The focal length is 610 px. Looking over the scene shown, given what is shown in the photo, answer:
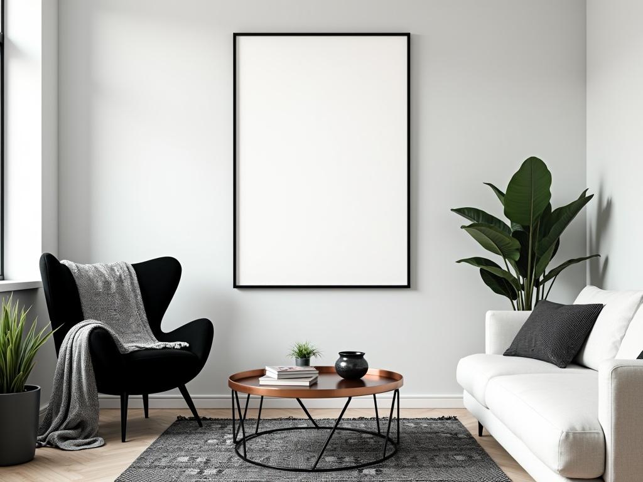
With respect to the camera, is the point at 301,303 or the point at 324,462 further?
the point at 301,303

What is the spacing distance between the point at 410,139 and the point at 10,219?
8.92 feet

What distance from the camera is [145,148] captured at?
4.22 metres

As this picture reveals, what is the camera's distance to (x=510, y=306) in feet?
13.8

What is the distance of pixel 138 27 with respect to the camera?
422 centimetres

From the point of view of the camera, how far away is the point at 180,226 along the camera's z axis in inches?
166

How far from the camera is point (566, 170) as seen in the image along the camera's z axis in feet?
13.9

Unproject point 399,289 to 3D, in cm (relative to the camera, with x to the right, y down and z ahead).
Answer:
(53, 33, 419)

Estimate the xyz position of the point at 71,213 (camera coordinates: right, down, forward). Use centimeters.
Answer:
(-173, -19, 422)

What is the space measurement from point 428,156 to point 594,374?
76.2 inches

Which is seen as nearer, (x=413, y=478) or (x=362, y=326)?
(x=413, y=478)

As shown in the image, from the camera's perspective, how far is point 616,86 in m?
3.74

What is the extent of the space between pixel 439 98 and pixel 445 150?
36 cm

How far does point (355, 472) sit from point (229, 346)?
5.64 feet

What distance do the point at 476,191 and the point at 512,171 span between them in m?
0.29

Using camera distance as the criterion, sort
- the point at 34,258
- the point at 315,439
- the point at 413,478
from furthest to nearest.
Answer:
the point at 34,258
the point at 315,439
the point at 413,478

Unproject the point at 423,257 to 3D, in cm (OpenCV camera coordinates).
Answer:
(70, 11, 420)

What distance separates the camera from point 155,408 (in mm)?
4125

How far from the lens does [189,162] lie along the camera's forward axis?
13.8ft

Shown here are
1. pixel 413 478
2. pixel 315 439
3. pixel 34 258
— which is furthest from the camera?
pixel 34 258

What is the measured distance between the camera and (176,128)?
421 cm

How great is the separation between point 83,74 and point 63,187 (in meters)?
0.80
